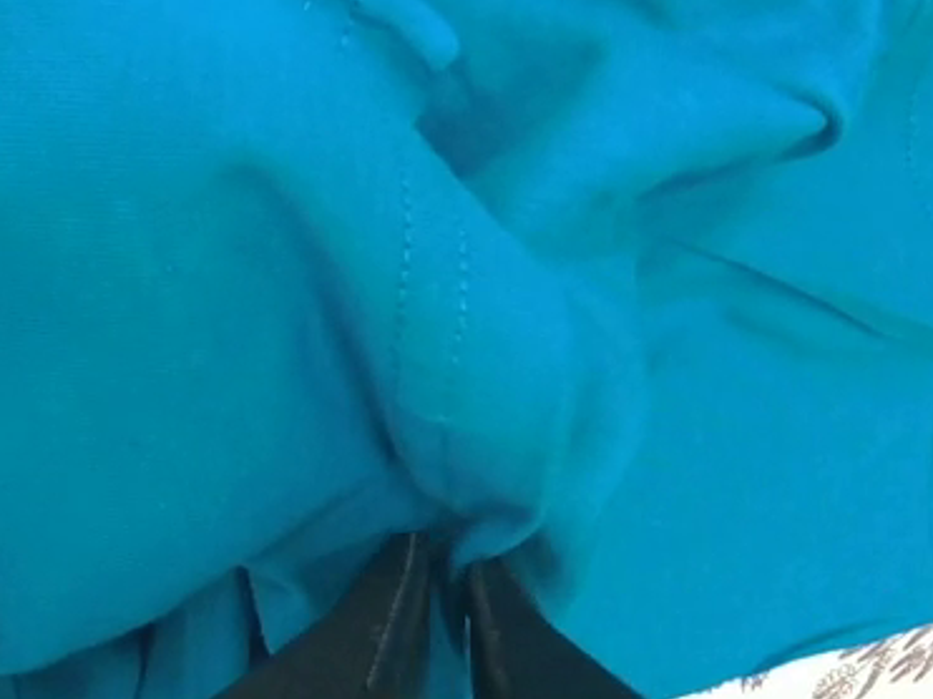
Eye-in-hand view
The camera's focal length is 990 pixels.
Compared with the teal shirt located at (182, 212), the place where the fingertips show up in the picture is lower.
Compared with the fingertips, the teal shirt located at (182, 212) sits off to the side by 3.2 cm to the left.
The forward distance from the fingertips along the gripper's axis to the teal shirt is 1.7 cm.
